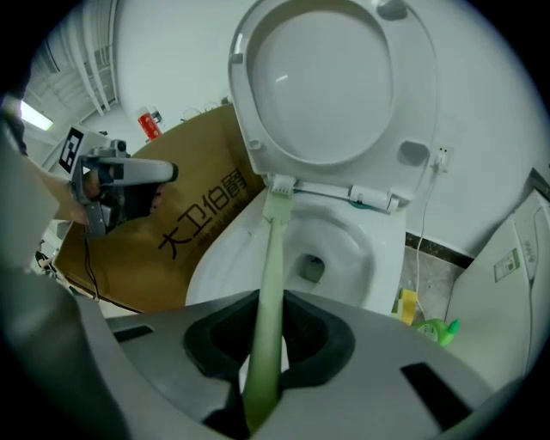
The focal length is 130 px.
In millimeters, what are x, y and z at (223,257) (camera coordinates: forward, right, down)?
(285, -121, 77)

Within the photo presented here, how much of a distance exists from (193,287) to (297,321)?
0.245 m

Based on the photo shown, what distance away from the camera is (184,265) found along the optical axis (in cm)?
33.9

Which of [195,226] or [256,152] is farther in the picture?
[195,226]

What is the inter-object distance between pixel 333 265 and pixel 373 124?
30.8 centimetres

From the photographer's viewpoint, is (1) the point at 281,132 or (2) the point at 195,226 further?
(2) the point at 195,226

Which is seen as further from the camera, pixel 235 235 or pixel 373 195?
pixel 235 235

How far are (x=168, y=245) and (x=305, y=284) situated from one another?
0.414m

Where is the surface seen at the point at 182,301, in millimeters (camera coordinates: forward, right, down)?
(352, -318, 264)

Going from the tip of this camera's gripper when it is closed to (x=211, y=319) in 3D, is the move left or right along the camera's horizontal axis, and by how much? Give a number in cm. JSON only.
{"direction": "left", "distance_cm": 2.8}

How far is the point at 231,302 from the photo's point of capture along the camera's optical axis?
83 millimetres

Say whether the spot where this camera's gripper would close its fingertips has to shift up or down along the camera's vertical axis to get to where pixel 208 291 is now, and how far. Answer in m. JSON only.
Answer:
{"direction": "down", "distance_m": 0.087}

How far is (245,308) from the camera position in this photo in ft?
0.261

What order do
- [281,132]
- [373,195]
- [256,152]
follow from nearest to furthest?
1. [373,195]
2. [281,132]
3. [256,152]

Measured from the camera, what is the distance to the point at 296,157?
238mm

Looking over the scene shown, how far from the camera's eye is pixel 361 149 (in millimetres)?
167

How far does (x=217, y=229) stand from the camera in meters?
0.404

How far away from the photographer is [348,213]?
9.40 inches

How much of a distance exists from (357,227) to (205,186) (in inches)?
15.29

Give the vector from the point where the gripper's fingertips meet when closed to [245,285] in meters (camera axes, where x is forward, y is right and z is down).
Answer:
(0.198, -0.068, 0.101)

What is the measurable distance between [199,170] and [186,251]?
9.24 inches

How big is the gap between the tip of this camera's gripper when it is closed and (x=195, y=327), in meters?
0.067

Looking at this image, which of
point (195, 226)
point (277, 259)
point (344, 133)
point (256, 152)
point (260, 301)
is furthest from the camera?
point (195, 226)

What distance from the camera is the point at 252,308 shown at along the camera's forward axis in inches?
3.39

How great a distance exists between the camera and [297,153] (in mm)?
244

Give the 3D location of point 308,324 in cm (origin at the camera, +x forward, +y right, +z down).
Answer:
(6.5, 2.0, 6.0)

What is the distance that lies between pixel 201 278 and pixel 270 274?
8.40 inches
